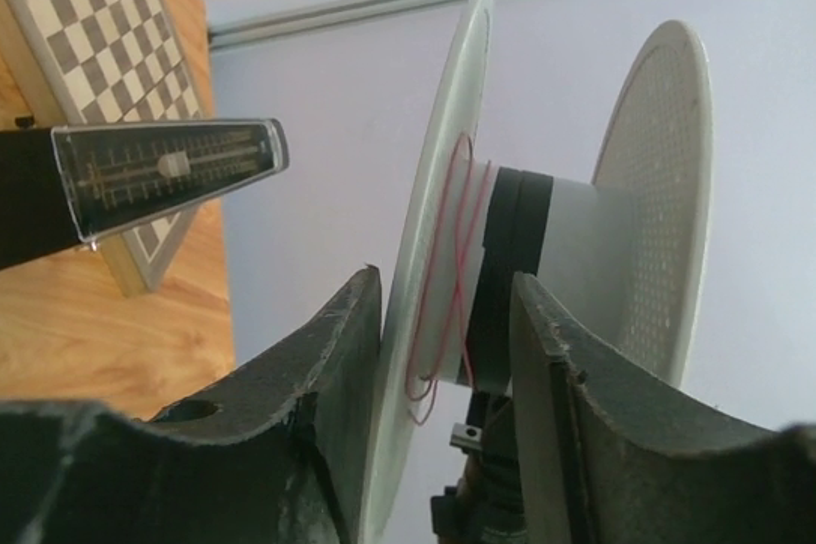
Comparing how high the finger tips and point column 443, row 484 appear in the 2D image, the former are higher.
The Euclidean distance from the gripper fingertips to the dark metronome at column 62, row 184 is 36.2 centimeters.
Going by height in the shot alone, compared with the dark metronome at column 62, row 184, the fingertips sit lower.
